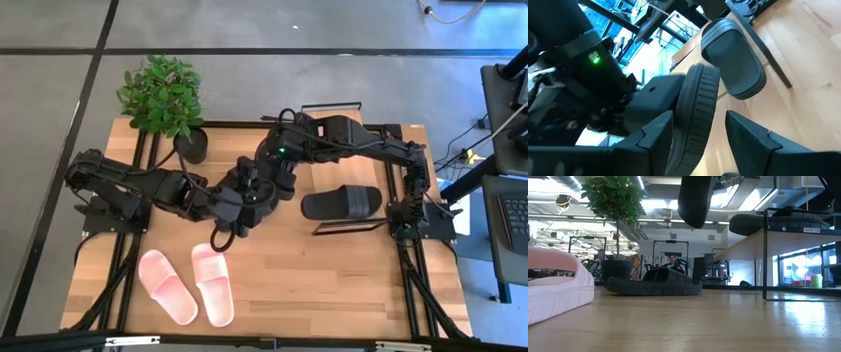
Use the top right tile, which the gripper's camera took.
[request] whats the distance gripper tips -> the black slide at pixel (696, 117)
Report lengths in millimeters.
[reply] 3 mm
